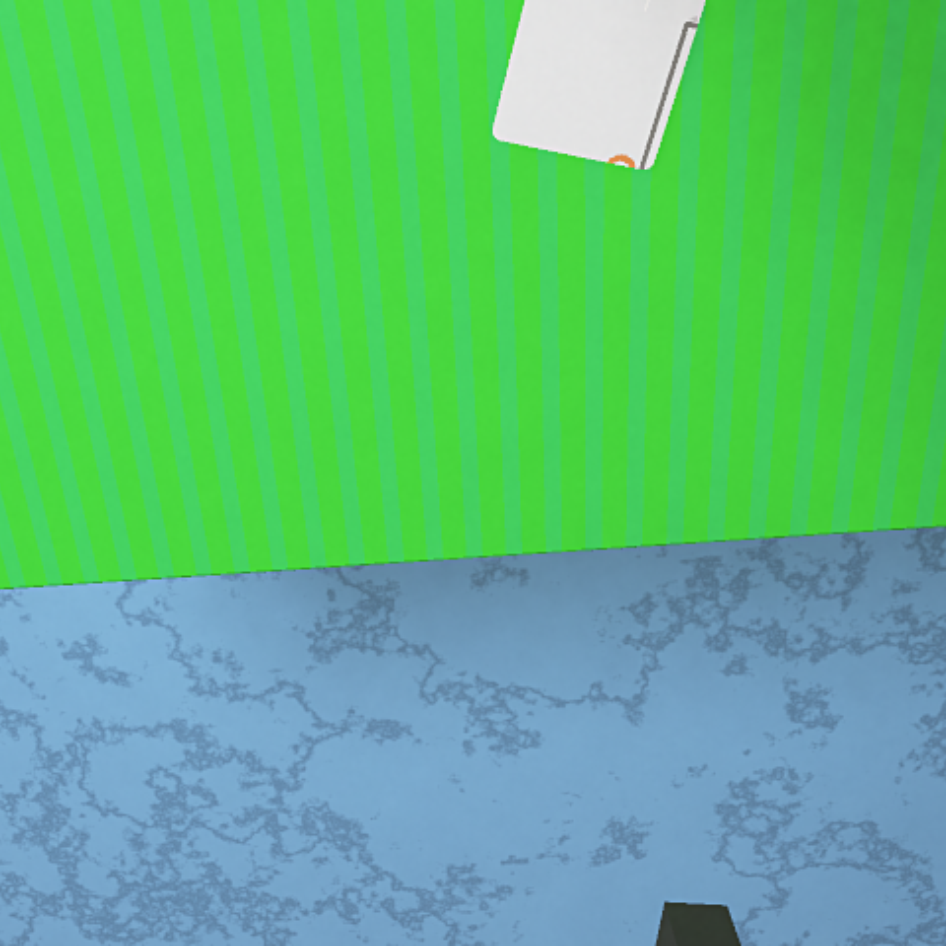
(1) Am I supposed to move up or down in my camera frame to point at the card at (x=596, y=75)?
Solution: Up, in its own frame.
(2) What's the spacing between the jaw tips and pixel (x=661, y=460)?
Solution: Looks like 311 mm.
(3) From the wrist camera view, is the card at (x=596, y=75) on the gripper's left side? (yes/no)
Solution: no
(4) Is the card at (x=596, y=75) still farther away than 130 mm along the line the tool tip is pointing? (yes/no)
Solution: yes
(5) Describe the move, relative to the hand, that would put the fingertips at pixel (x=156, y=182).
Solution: It needs 65 mm left, 34 mm up and 277 mm forward.
